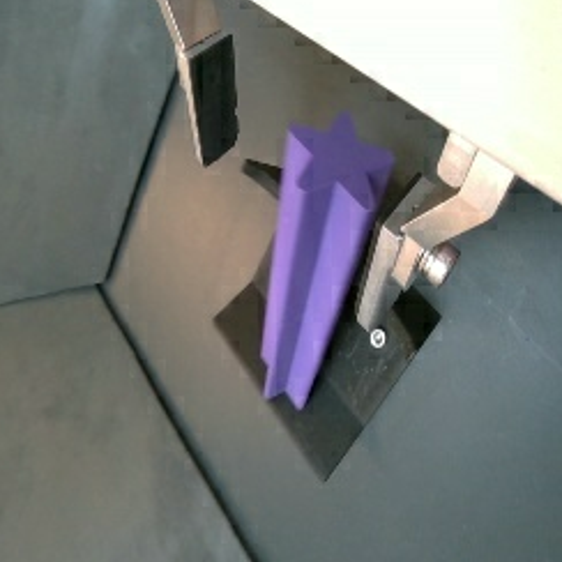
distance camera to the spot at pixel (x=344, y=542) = 27.2 centimeters
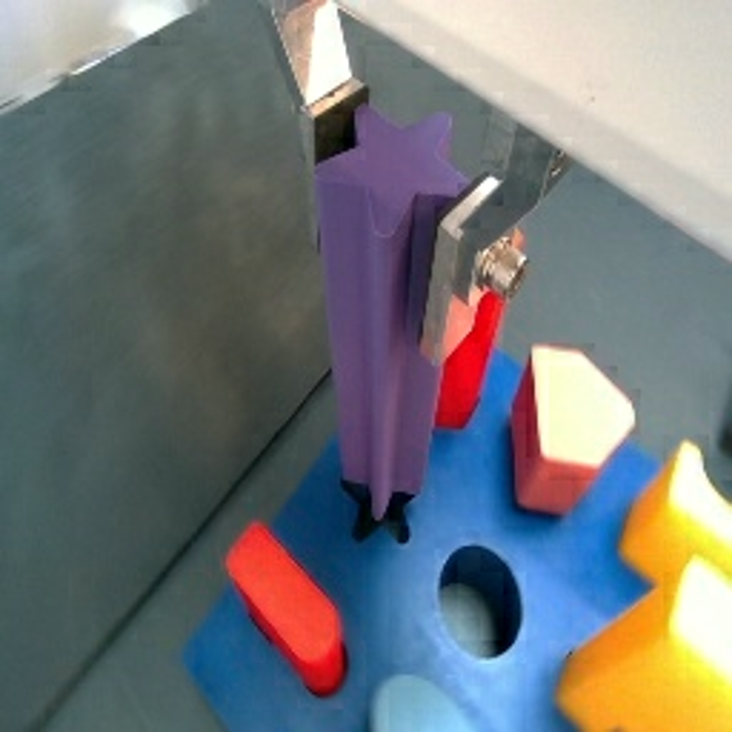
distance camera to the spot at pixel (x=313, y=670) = 18.0 centimeters
